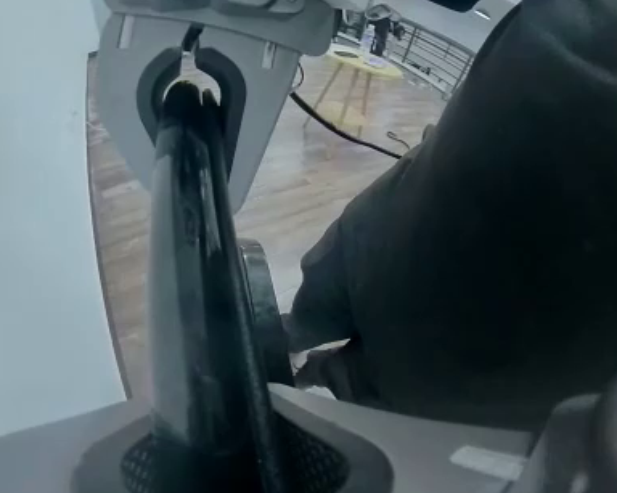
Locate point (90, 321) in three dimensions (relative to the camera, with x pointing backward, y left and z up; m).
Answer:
(-0.592, 0.739, -0.265)

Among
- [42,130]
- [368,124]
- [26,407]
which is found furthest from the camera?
[368,124]

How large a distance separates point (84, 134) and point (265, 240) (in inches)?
66.28

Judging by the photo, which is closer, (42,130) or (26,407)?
(26,407)

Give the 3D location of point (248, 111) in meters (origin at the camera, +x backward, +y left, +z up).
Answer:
(-0.116, 0.027, 0.071)

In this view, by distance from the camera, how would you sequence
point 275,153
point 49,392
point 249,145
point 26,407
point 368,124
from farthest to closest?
1. point 368,124
2. point 275,153
3. point 49,392
4. point 26,407
5. point 249,145

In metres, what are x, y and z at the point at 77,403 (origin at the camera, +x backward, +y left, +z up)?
(-0.338, 0.527, -0.392)

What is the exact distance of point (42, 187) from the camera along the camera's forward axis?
50.4cm

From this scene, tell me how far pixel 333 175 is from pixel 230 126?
171.6cm

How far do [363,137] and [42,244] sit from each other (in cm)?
239.5

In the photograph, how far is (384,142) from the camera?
7.441 ft

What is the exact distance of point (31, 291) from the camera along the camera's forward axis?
0.321 metres

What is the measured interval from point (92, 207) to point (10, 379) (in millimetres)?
1186

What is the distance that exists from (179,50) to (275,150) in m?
1.798

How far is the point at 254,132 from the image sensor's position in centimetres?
12.3

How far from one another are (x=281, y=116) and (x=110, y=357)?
7.355 feet

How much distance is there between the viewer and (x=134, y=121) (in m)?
0.089

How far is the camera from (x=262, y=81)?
0.364 feet

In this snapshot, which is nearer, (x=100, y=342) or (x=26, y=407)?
(x=26, y=407)

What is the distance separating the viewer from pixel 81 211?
843 millimetres

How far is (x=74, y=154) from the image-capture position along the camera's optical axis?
946 mm

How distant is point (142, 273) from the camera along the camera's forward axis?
942 mm
